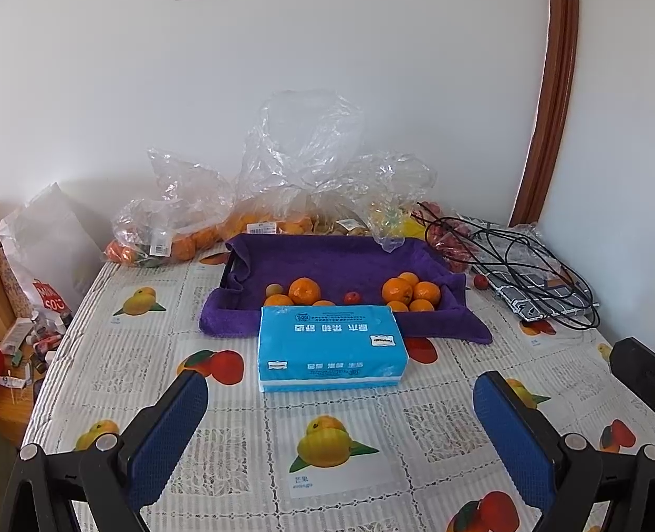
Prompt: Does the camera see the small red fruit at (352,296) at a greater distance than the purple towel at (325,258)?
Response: No.

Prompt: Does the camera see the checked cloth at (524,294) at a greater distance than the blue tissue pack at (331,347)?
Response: Yes.

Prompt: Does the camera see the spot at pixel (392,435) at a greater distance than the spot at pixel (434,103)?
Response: No.

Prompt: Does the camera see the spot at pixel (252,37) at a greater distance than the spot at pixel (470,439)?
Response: Yes.

